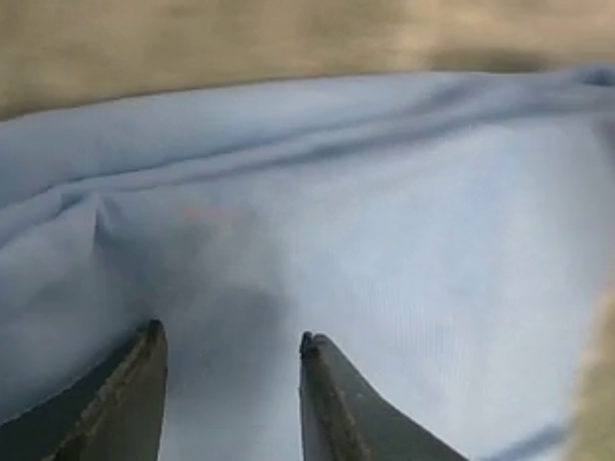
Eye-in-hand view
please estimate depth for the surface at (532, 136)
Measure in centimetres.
22.1 centimetres
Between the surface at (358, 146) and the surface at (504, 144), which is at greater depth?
the surface at (504, 144)
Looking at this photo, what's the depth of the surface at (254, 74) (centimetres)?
16.0 centimetres
